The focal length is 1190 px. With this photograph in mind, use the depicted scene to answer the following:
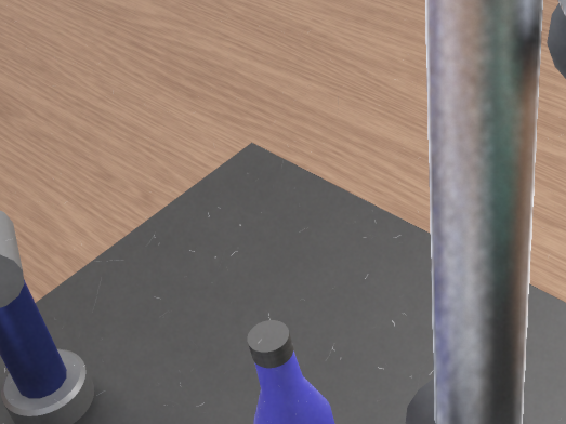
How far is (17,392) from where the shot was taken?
1117 mm

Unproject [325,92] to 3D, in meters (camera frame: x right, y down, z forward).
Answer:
(0.095, -0.269, 2.685)

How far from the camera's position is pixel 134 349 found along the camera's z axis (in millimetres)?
1178

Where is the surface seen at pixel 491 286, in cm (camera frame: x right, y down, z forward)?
(12.7, 4.5, 72.2)

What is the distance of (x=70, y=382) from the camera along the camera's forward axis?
43.82 inches

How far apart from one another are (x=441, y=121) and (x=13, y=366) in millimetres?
563

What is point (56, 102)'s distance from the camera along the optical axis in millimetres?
2861

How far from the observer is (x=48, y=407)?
1096mm

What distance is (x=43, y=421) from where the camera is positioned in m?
1.101

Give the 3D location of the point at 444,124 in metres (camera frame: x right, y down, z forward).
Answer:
(0.089, -0.048, 0.660)

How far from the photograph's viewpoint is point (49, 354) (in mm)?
1088

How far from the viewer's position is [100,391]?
45.11 inches

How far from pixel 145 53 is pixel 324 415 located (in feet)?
7.115

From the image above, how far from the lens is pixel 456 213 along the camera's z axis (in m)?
0.694
